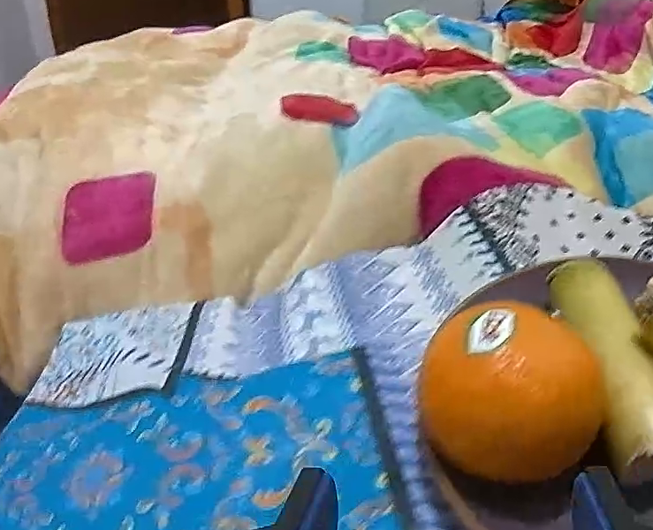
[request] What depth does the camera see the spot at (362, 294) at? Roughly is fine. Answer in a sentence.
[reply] The spot at (362, 294) sits 15 inches from the camera.
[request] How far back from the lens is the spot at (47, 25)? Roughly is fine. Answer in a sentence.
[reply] From the viewpoint of this photo, the spot at (47, 25) is 85 inches away.
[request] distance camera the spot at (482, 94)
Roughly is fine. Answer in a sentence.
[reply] The spot at (482, 94) is at a depth of 23 inches.
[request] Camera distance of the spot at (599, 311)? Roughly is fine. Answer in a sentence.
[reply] The estimated depth of the spot at (599, 311) from the camera is 8 inches.
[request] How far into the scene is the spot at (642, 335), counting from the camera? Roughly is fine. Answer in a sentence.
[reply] Seen from the camera, the spot at (642, 335) lies at a depth of 7 inches.
